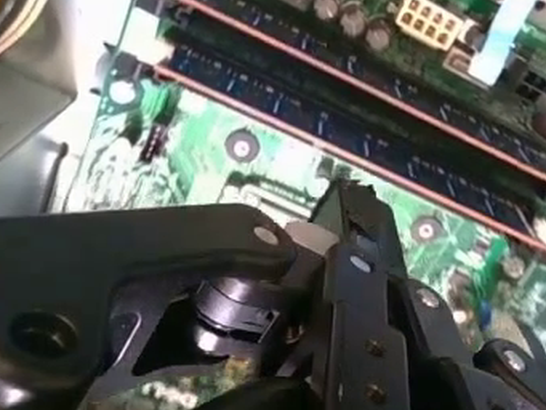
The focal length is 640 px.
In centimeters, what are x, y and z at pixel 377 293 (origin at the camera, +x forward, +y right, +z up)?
(10.8, 1.8, -1.5)

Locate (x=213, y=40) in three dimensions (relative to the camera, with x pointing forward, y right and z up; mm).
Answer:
(202, -18, 51)

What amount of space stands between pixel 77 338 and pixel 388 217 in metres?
0.09

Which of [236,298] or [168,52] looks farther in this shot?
[168,52]

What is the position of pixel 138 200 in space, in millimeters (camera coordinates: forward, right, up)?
(241, -49, 1)

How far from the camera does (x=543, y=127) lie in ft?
0.68

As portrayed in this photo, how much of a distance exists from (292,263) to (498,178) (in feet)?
0.43

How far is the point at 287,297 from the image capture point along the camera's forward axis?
0.11m

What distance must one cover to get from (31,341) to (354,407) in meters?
0.04

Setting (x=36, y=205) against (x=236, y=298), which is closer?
(x=236, y=298)

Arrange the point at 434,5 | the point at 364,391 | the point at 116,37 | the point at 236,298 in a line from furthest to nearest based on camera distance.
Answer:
the point at 116,37 → the point at 434,5 → the point at 236,298 → the point at 364,391

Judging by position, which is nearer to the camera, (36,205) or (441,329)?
(441,329)

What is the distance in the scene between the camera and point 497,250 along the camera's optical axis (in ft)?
0.78

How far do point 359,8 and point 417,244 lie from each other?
0.09 metres

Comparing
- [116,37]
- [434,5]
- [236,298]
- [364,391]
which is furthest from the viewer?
[116,37]

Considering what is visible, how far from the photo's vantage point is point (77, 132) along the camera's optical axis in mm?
237

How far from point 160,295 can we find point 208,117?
5.36 inches

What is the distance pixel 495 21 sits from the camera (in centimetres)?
18.4

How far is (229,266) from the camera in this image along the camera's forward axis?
101mm

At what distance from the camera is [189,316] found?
0.351 feet

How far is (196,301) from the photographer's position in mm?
107

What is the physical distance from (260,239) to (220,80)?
95 mm

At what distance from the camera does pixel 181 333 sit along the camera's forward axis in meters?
0.10
